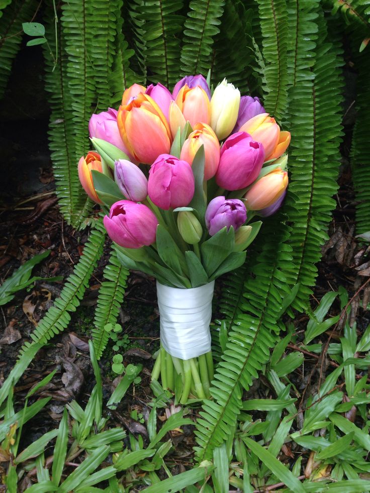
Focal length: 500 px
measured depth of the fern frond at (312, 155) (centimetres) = 55.6
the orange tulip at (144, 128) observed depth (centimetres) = 43.6
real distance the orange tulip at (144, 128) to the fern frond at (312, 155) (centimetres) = 21.6
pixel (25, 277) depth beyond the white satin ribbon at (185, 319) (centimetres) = 13.5
